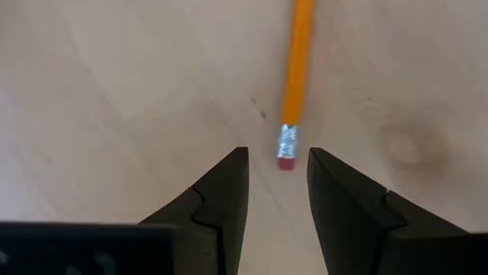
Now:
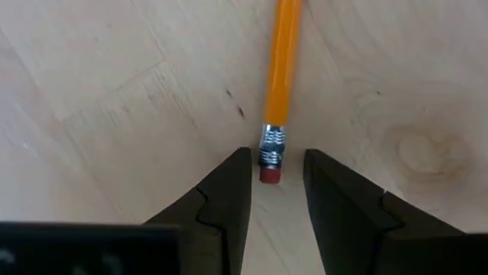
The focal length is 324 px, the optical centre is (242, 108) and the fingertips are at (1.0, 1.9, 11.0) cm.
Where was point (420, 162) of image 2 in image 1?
[405, 154]
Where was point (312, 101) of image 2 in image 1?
[319, 105]
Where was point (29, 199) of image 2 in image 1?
[97, 182]
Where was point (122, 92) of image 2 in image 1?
[172, 99]
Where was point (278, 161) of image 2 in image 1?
[292, 153]
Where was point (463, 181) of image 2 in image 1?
[441, 171]
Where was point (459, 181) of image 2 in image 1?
[437, 171]
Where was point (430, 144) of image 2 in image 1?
[413, 140]
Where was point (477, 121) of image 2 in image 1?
[448, 124]
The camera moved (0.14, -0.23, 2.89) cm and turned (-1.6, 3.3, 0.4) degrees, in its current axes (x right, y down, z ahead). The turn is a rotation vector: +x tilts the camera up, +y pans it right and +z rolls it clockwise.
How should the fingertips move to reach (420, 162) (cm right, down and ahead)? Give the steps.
In image 1: (405, 154)
Lens distortion: small
Corrected for the turn = (405, 154) rotated by (1.6, -3.3, -0.4) degrees = (382, 143)
Shift in x = 382 - 420 = -38 px
Pixels from centre = 382 - 242 = 140 px
Depth = (focal length * move right - pixels from centre * move ahead) / shift = (324 * 0.14 - 140 * 2.89) / (-38) = (45.36 - 404.6) / (-38) = -359.24 / (-38) = 9.5 cm
Right of the camera = (x - centre x) * depth / focal length = (420 - 242) * 9.5 / 324 = 5.2 cm
Down from the camera = (y - centre y) * depth / focal length = (162 - 108) * 9.5 / 324 = 1.6 cm
Offset = (right, down, depth) - fingertips = (5.2, 1.6, 9.5) - (1.0, 1.9, 11.0) = (4.2, -0.3, -1.5) cm
Would closing now pinch that exact spot? maybe
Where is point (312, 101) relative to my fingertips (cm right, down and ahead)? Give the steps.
In image 1: (319, 105)
Lens distortion: small
Corrected for the turn = (319, 105) rotated by (1.6, -3.3, -0.4) degrees = (300, 96)
Shift in x = 300 - 312 = -12 px
Pixels from centre = 300 - 242 = 58 px
Depth = (focal length * move right - pixels from centre * move ahead) / shift = (324 * 0.14 - 58 * 2.89) / (-12) = (45.36 - 167.62) / (-12) = -122.26 / (-12) = 10.2 cm
Right of the camera = (x - centre x) * depth / focal length = (312 - 242) * 10.2 / 324 = 2.2 cm
Down from the camera = (y - centre y) * depth / focal length = (101 - 108) * 10.2 / 324 = -0.2 cm
Offset = (right, down, depth) - fingertips = (2.2, -0.2, 10.2) - (1.0, 1.9, 11.0) = (1.2, -2.1, -0.8) cm
Would closing now pinch that exact spot? no
